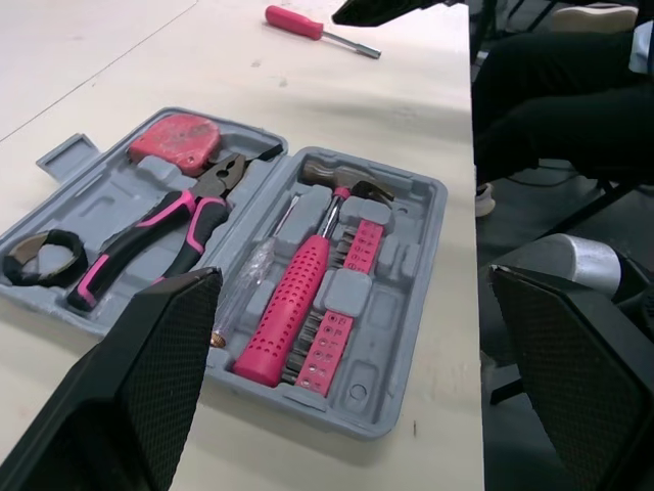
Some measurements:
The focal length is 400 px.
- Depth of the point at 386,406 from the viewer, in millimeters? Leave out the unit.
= 189
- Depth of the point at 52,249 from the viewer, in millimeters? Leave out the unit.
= 242
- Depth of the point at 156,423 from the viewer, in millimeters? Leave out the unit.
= 65
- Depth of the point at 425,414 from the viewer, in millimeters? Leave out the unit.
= 203
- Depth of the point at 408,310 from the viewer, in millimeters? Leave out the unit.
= 229
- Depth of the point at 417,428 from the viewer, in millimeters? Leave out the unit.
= 198
